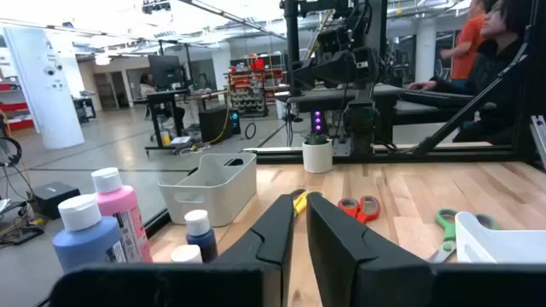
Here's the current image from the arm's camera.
What depth would a depth sensor at the camera report for point (5, 223) (inches)?
=> 99
What distance is there between point (318, 105) and point (395, 235) (inches)?
=> 30
What's the depth to point (447, 43) (inches)?
=> 176
In this image, is point (49, 144) over 400 inches away from the camera? Answer yes or no.
=> no
Let me check the distance from point (446, 108) to point (49, 144). (in inches)
=> 224
